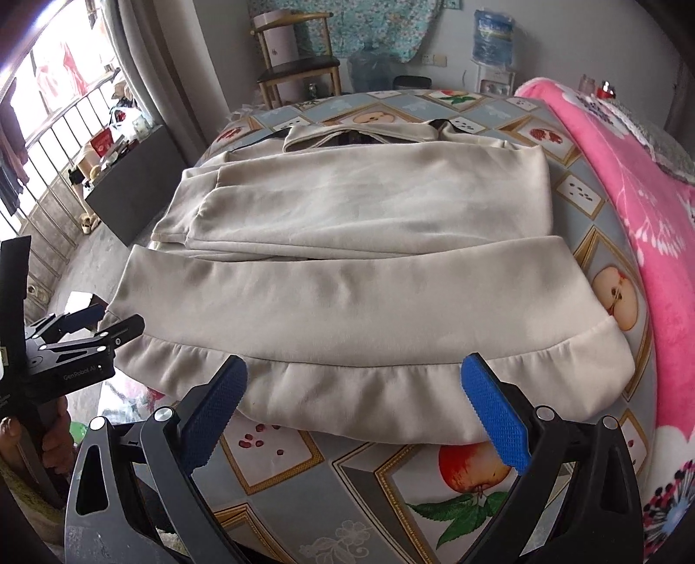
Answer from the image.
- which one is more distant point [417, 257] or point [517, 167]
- point [517, 167]
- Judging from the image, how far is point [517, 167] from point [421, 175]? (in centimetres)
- approximately 11.6 cm
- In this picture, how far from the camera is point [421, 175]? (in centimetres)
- approximately 25.0 cm
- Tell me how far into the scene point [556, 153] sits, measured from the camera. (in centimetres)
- approximately 26.7 cm
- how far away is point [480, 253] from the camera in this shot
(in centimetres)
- approximately 17.9 cm
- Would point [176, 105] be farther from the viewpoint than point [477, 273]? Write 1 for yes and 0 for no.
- 1
